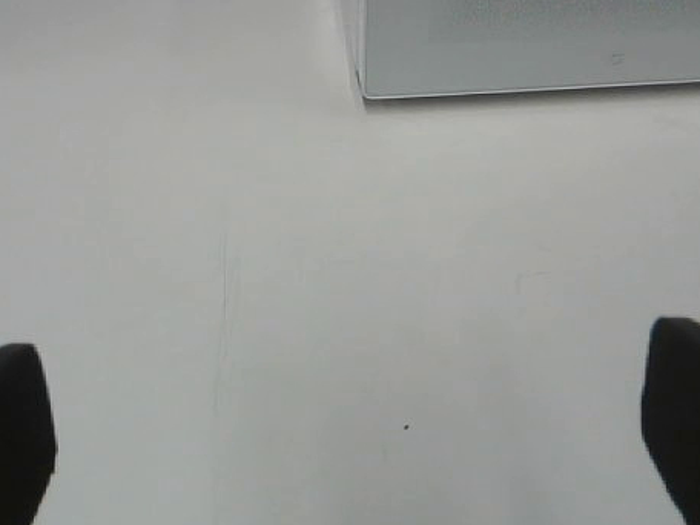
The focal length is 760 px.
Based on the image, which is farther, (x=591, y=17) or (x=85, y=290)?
(x=591, y=17)

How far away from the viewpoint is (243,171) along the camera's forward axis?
0.50m

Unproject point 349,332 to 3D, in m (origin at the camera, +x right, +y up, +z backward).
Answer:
(0.000, -0.039, -0.430)

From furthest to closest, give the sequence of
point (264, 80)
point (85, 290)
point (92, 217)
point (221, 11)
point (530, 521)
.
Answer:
1. point (221, 11)
2. point (264, 80)
3. point (92, 217)
4. point (85, 290)
5. point (530, 521)

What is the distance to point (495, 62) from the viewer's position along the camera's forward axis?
50.7cm

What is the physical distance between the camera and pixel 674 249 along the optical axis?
0.46m

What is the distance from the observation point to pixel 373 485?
0.38 meters

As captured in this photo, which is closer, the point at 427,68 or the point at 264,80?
the point at 427,68

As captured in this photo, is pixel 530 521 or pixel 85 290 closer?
pixel 530 521

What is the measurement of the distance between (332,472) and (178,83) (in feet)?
1.04

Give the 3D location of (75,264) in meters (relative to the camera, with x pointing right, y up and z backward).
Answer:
(-0.165, -0.001, -0.460)

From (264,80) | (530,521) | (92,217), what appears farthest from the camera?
(264,80)

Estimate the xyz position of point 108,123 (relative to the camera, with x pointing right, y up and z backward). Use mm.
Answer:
(-171, 99, -533)

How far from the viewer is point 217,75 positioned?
22.21 inches

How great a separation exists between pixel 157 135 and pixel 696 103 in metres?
0.38

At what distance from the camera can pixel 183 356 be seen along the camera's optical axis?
421 mm

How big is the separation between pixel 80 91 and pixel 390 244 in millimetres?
268

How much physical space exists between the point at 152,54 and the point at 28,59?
0.10 m

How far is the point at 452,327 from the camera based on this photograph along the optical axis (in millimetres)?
430

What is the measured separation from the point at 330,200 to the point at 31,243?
0.611 feet

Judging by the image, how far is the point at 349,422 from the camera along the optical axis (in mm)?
397

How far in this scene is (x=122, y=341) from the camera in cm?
42.8

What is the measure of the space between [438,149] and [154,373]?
9.29 inches
